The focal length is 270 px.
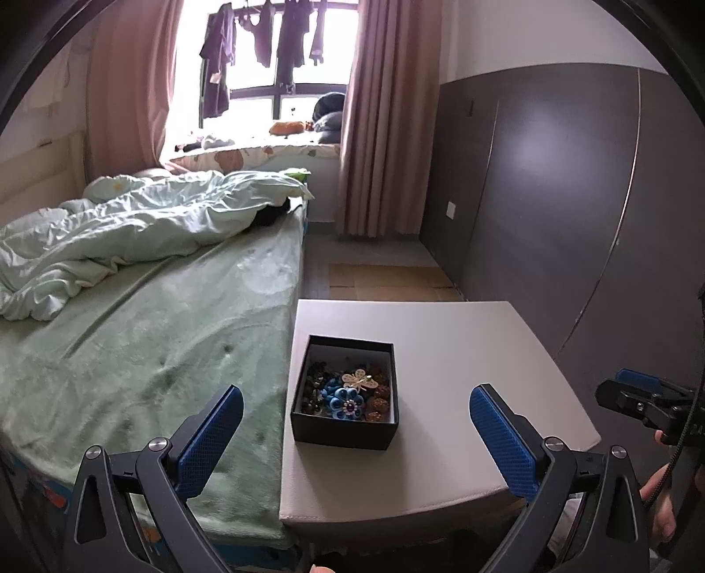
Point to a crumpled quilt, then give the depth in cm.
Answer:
(132, 234), 52.2 cm

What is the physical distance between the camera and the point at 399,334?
424 millimetres

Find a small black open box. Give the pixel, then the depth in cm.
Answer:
(345, 434), 24.7 cm

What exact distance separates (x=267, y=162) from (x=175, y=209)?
1.057 metres

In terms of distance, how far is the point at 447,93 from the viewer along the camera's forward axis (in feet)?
3.970

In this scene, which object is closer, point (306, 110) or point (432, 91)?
point (432, 91)

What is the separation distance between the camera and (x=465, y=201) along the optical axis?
124.4 cm

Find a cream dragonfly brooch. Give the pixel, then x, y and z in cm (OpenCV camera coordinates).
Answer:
[359, 380], at (0.6, 8.4, 30.1)

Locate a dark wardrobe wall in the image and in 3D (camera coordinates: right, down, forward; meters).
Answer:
[573, 199], at (0.669, -0.329, 0.581)

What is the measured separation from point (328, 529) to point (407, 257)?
1.597m

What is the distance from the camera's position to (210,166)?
1.442 metres

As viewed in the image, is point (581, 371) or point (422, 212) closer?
point (581, 371)

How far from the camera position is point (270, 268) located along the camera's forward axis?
57.4 centimetres

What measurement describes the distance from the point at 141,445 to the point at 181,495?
277 millimetres

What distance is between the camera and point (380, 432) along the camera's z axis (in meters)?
0.242

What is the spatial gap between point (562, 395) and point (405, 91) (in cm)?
168.5

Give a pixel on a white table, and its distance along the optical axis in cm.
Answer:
[463, 353], 39.7 cm

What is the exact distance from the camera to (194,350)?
0.347 metres

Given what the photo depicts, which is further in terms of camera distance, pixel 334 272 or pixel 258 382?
pixel 334 272

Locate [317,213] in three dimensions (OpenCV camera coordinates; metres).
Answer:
(-0.252, -0.633, 1.773)

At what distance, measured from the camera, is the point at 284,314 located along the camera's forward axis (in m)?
0.454

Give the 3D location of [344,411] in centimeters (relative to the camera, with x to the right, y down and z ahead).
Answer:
(-1.0, 10.7, 26.1)

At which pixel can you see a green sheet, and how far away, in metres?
(176, 335), 0.367 metres
